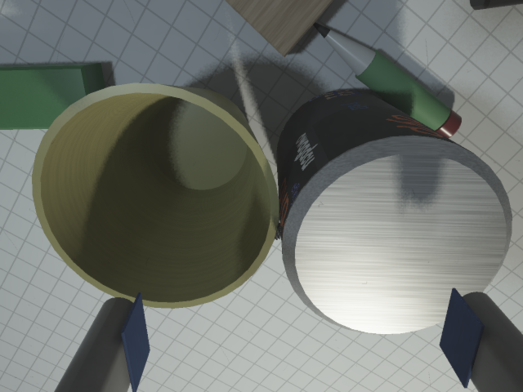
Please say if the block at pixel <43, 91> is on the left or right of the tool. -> Left
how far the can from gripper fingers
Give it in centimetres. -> Approx. 4.2 cm
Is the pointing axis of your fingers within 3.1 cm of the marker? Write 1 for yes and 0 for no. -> 0
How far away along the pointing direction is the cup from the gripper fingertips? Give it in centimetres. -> Approx. 11.3 cm
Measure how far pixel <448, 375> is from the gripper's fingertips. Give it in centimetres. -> Approx. 25.1 cm
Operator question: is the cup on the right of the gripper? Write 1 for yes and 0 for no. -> 0
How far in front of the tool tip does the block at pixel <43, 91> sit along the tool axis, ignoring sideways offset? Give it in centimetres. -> Approx. 11.6 cm
